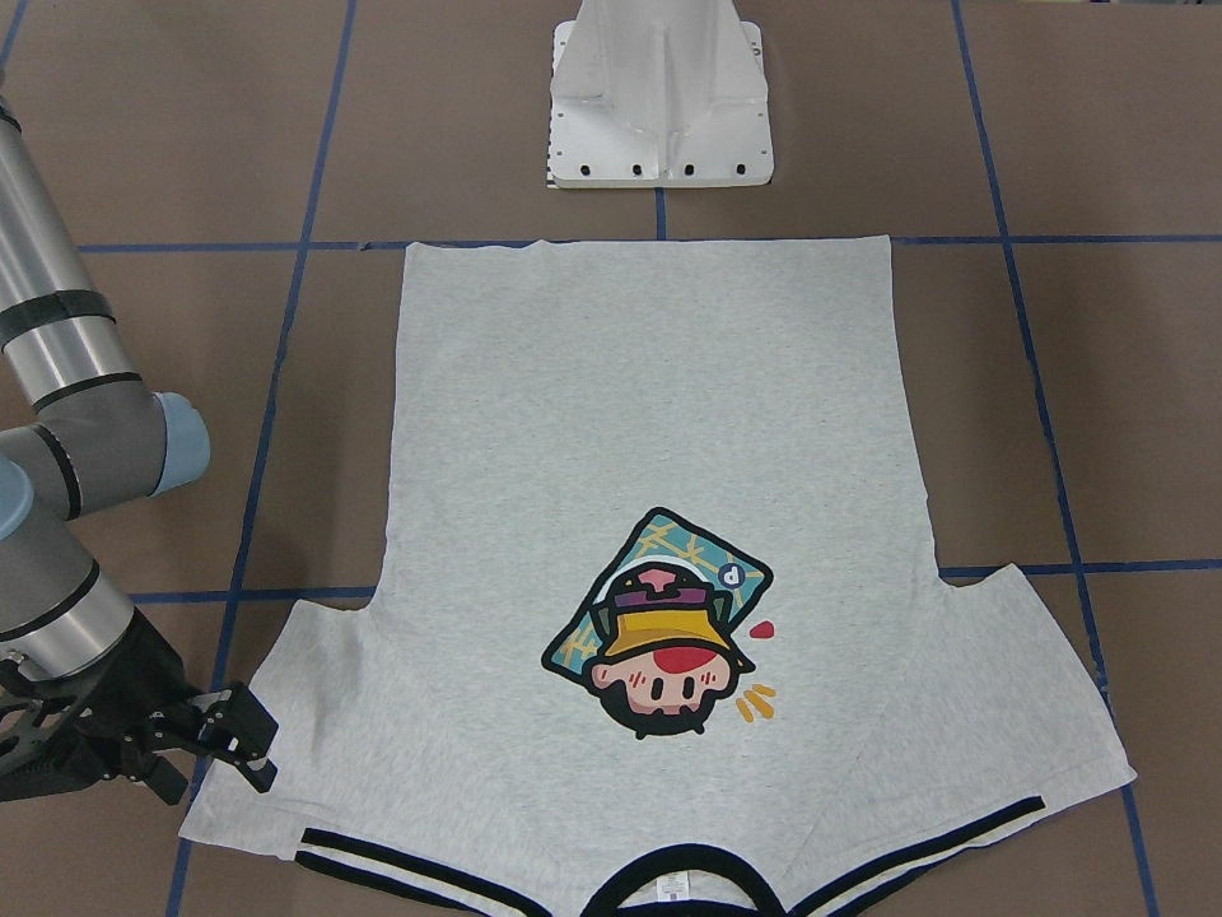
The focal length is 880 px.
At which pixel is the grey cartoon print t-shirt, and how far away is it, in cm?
(660, 615), 81.4 cm
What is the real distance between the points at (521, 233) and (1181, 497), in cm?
76.5
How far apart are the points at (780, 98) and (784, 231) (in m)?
0.203
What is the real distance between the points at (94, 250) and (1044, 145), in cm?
110.4
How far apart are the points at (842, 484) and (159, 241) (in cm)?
79.3
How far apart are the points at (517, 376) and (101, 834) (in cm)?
53.4
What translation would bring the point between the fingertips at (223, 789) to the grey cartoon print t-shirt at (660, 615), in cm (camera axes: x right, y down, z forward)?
33.6, -11.6, 12.0
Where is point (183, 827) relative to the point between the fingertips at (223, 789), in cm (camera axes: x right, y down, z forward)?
-4.7, 4.1, 2.6
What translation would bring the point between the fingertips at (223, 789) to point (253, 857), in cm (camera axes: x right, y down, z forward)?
1.0, 6.6, 2.6
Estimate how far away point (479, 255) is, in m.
0.972
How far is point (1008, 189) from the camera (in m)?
1.058
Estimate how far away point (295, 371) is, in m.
0.913
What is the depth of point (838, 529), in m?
0.860
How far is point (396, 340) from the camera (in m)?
0.929
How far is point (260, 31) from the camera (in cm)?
111.5
